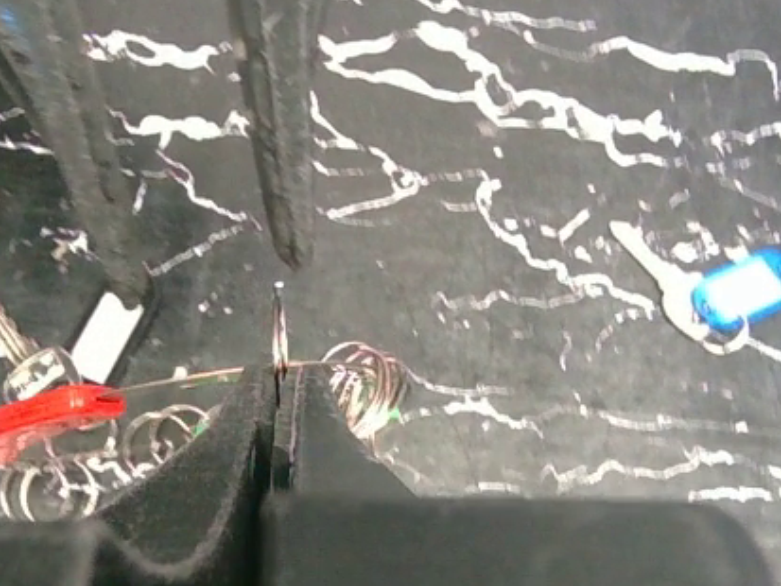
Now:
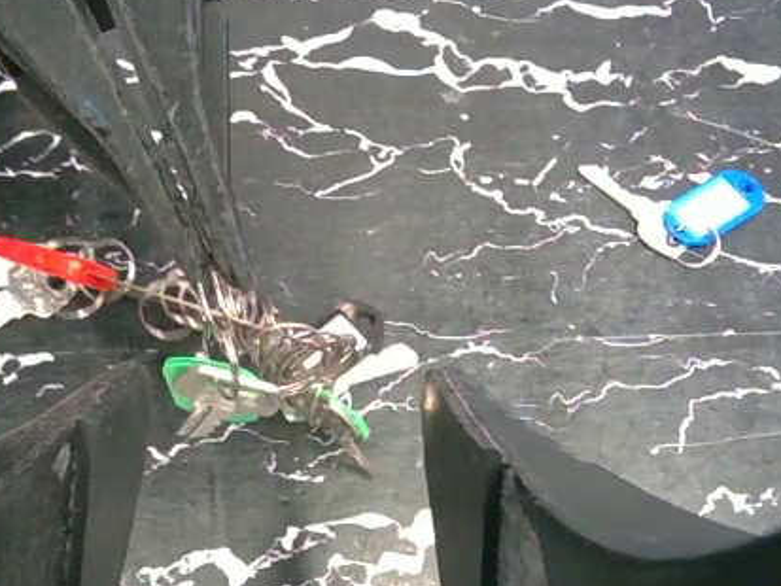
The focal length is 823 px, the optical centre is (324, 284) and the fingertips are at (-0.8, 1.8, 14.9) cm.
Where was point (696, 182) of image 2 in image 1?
[732, 259]
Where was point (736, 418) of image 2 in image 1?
[735, 520]
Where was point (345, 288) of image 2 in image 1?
[344, 320]
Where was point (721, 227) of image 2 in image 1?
[751, 312]
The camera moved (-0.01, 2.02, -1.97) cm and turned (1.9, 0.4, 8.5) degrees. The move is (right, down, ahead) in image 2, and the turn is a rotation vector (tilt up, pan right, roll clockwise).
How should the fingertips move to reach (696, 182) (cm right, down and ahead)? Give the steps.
Same point in image 1: (732, 259)
Lens distortion: small
With the camera's turn undone = (732, 259) rotated by (-1.9, -0.4, -8.5) degrees = (718, 227)
Disparity in y = 227 − 182 = 45 px
Pixels from centre = 227 − 284 = -57 px
Depth = (focal length × move down − pixels from centre × move ahead) / disparity = (823 × 2.02 − (-57) × (-1.97)) / 45 = (1662.46 − 112.29) / 45 = 1550.17 / 45 = 34.4 cm
Right of the camera ≈ 15.7 cm
Down from the camera ≈ -4.3 cm
Offset = (right, down, depth) − fingertips = (15.7, -4.3, 34.4) − (-0.8, 1.8, 14.9) = (16.5, -6.1, 19.5) cm
Would closing now pinch that exact spot? no
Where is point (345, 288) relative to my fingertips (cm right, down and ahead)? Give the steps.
Same point in image 1: (344, 320)
Lens distortion: small
With the camera's turn undone = (344, 320) rotated by (-1.9, -0.4, -8.5) degrees = (345, 344)
Disparity in y = 344 − 288 = 56 px
Pixels from centre = 344 − 284 = 60 px
Depth = (focal length × move down − pixels from centre × move ahead) / disparity = (823 × 2.02 − 60 × (-1.97)) / 56 = (1662.46 − (-118.2)) / 56 = 1780.66 / 56 = 31.8 cm
Right of the camera = (x − centre x) × depth / focal length = (345 − 324) × 31.8 / 823 = 0.8 cm
Down from the camera = (y − centre y) × depth / focal length = (288 − 284) × 31.8 / 823 = 0.2 cm
Offset = (right, down, depth) − fingertips = (0.8, 0.2, 31.8) − (-0.8, 1.8, 14.9) = (1.6, -1.6, 16.9) cm
Would closing now pinch that exact spot? no
